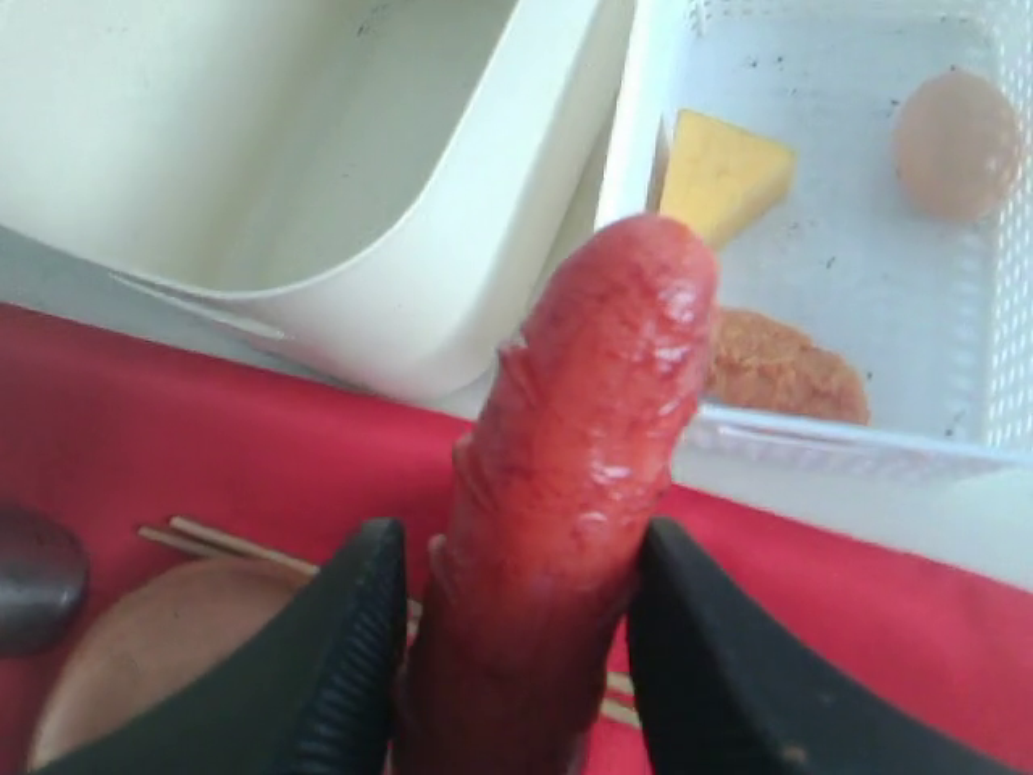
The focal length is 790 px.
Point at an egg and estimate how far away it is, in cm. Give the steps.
Location: (959, 149)
Edge pixels: (941, 217), (977, 76)
Apparent size = sqrt((977 - 941)**2 + (217 - 76)**2) = 146 px
Actual size ~ 5.3 cm
Depth = focal length * actual size / apparent size = 790 * 5.3 / 146 = 28.7 cm
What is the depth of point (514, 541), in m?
0.091
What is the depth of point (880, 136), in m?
0.331
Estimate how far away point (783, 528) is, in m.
0.286
